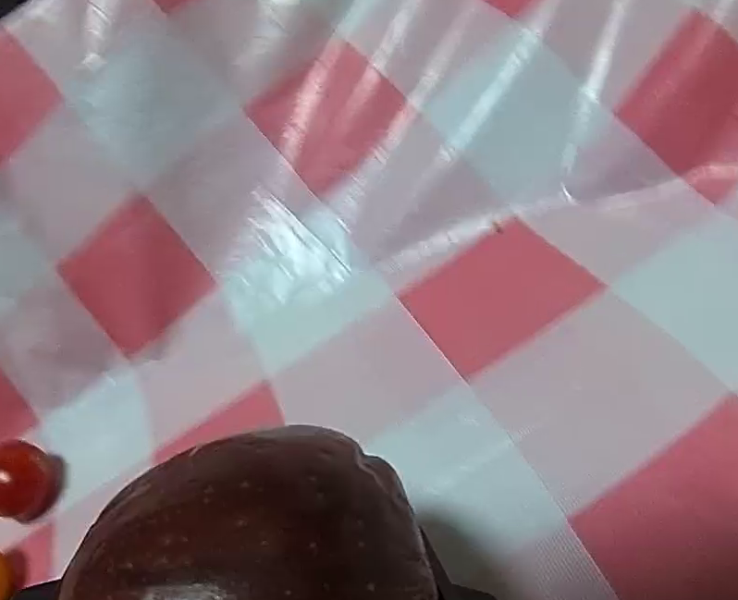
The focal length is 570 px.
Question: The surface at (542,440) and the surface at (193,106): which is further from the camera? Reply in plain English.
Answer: Farther: the surface at (193,106)

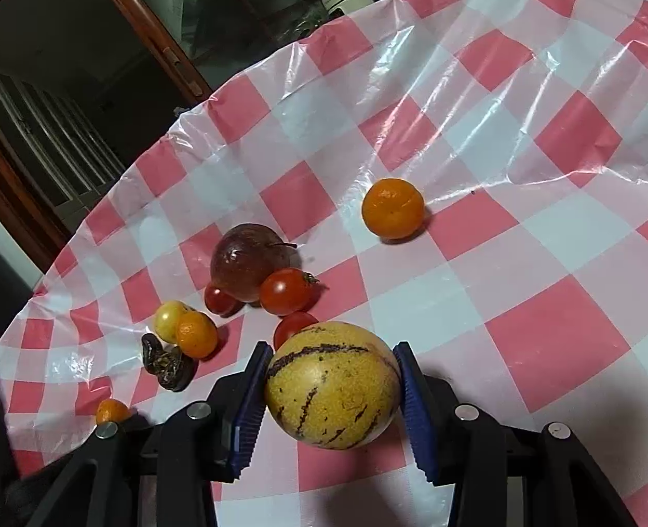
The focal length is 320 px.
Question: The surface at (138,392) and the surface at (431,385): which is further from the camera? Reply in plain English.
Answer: Farther: the surface at (138,392)

